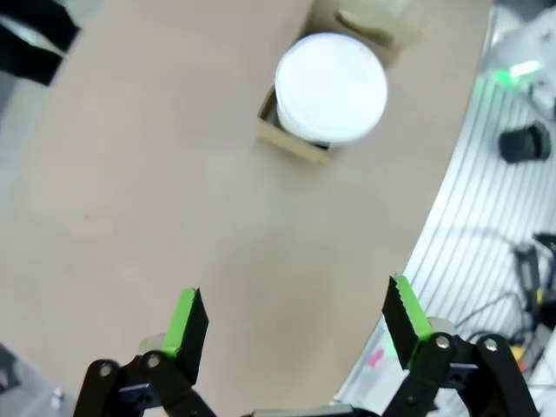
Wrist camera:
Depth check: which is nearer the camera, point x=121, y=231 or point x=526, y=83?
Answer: Point x=121, y=231.
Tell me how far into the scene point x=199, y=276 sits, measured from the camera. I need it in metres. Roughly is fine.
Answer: 0.41 m.
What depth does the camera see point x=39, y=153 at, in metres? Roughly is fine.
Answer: 0.39 m.
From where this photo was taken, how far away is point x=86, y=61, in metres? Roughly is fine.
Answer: 0.39 m.
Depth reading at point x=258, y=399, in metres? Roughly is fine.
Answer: 0.41 m.
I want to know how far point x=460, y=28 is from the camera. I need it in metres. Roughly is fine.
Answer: 0.41 m.
